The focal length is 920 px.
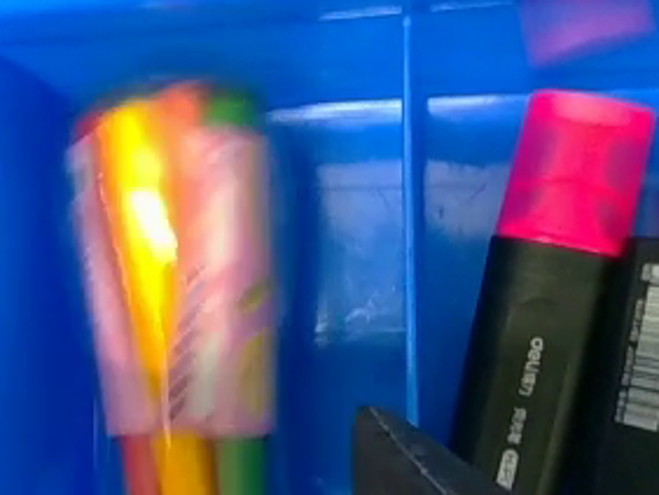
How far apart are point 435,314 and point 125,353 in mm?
80

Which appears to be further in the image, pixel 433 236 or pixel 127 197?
pixel 433 236

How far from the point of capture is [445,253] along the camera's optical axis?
22.4cm

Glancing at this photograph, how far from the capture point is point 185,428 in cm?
17.3

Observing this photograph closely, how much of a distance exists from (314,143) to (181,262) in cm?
6.6

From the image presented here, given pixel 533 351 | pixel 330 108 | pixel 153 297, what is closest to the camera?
pixel 153 297

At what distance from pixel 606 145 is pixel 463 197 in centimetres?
3.3

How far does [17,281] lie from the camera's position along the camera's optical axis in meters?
0.189

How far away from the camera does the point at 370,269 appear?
224 millimetres

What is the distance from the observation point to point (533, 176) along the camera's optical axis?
209 mm

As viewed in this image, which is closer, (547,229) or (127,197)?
(127,197)

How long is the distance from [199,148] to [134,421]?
0.054 m

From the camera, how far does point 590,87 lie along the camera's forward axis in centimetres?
21.9

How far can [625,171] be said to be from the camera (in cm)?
20.9

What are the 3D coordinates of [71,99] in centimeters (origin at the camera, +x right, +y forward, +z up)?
(-6.1, 21.3, 3.5)

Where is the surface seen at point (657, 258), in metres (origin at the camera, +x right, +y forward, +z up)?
(0.065, 0.196, -0.003)

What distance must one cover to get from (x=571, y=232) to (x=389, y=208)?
0.042m

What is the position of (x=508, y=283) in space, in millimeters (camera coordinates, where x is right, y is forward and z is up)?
(38, 208, -8)

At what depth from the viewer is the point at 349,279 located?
225 mm

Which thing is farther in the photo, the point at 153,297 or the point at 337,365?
the point at 337,365

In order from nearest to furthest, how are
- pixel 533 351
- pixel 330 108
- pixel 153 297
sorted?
pixel 153 297
pixel 533 351
pixel 330 108

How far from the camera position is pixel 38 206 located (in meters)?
0.199

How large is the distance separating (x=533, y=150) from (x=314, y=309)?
0.061 metres
